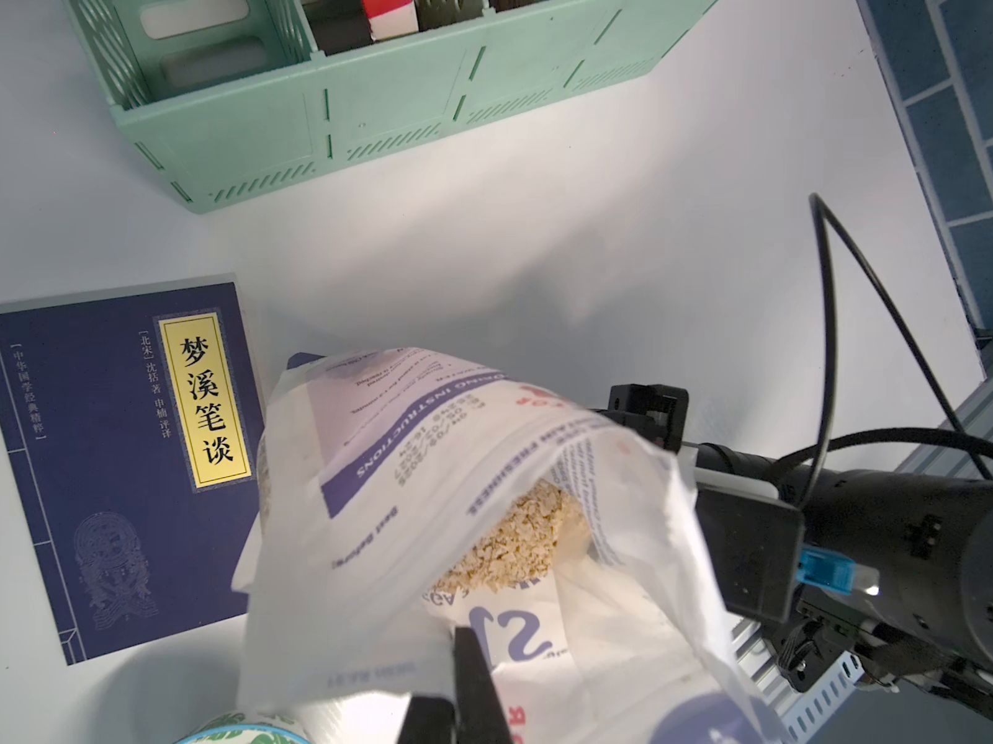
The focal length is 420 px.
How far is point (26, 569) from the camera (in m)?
0.234
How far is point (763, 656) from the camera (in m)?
0.355
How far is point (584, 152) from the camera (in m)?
0.296
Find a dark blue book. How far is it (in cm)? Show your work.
Location: (120, 380)
Opposite edges: (101, 299), (189, 628)
Size in the image = √((189 - 101)² + (628 - 299)²) = 341 px
True size ≈ 18.6 cm
Distance = focal length × true size / size in the image = 420 × 18.6 / 341 = 22.9 cm
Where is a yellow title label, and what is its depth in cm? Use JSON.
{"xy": [207, 411], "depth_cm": 24.5}
